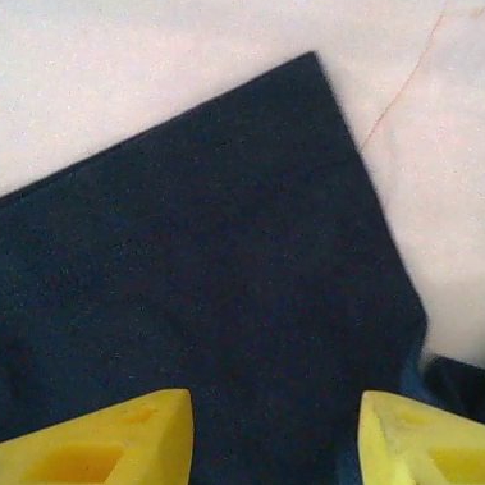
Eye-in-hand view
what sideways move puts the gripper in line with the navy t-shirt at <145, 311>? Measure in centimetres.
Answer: left by 3.1
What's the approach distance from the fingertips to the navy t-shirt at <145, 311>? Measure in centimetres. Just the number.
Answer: 2.7
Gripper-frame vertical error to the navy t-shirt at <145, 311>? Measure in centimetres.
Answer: up by 0.4
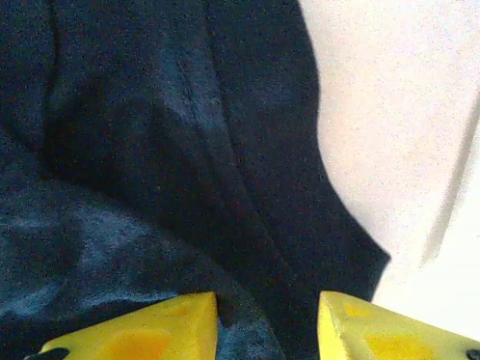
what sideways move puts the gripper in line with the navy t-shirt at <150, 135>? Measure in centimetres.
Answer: left by 2.8
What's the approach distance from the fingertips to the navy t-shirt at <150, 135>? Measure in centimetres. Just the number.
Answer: 1.5
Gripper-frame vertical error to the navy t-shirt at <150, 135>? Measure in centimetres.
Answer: up by 4.0
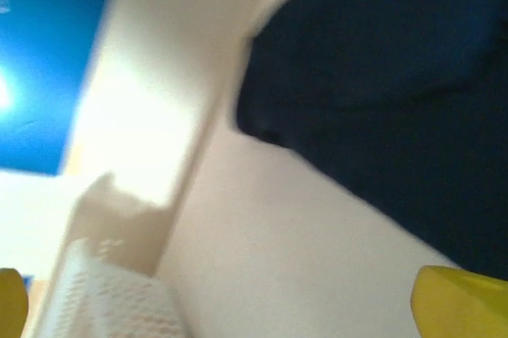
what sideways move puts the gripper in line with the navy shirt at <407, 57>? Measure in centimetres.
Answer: right by 10.8
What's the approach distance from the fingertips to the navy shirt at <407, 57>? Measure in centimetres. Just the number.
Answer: 14.8
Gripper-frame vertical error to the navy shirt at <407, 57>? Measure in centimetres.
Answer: up by 2.3
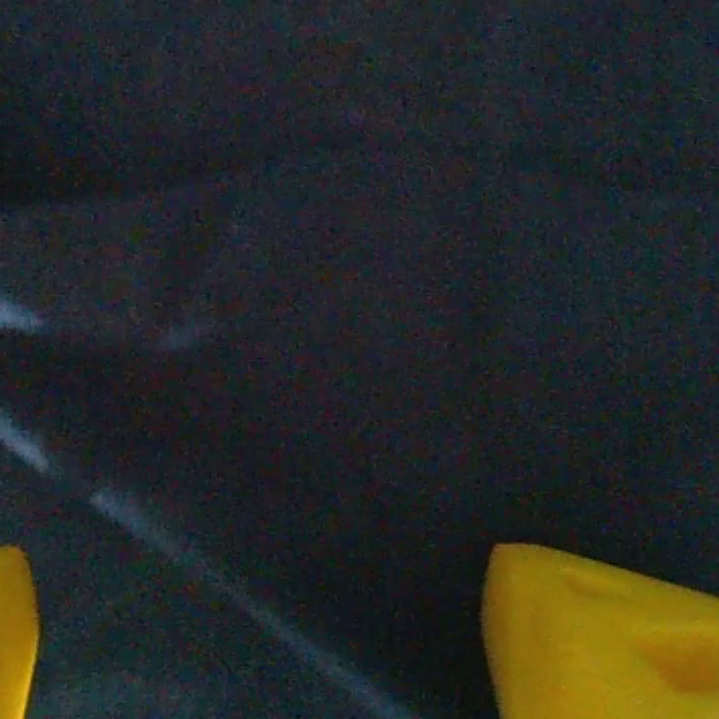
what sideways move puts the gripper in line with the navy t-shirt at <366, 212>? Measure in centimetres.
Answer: right by 1.1
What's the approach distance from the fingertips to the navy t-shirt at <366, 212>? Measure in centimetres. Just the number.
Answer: 1.1
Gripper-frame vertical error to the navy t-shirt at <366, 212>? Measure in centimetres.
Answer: up by 4.3
